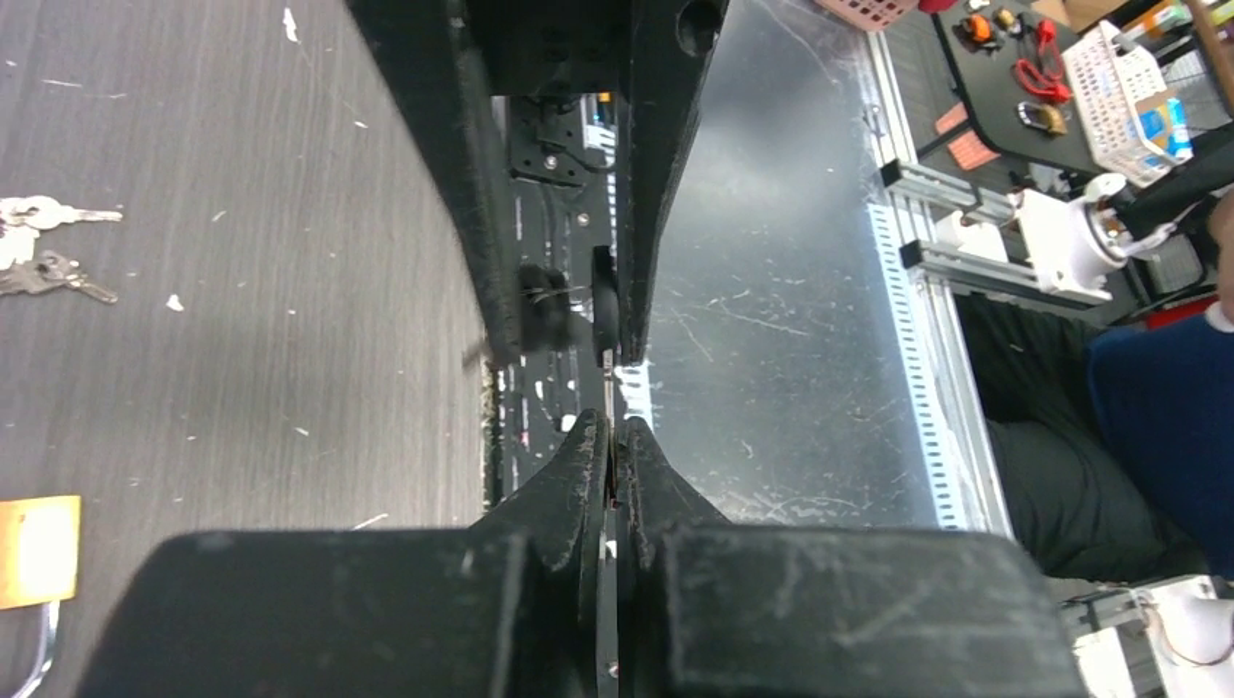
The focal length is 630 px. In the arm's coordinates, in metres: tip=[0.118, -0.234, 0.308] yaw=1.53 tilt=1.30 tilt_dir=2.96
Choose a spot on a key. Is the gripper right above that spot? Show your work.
Key: pixel (57, 268)
Where the gripper would land: (398, 543)
Gap right in the image ≈ -0.204 m
Gap up in the image ≈ 0.139 m
Image right, in the arm's axes = (cos(yaw), sin(yaw)) = (cos(1.53), sin(1.53)) = (0.041, 0.999)
Image up, in the arm's axes = (-sin(yaw), cos(yaw)) = (-0.999, 0.041)
Move = gap right × image right + gap up × image up = -0.204 × (0.041, 0.999) + 0.139 × (-0.999, 0.041) = (-0.147, -0.198) m
Goal = tip + move = (0.118, -0.234) + (-0.147, -0.198) = (-0.029, -0.432) m
Length of the move = √((-0.147)² + (-0.198)²) = 0.247 m
Lined up (within 0.02 m)? 0.247 ≥ 0.02, so no
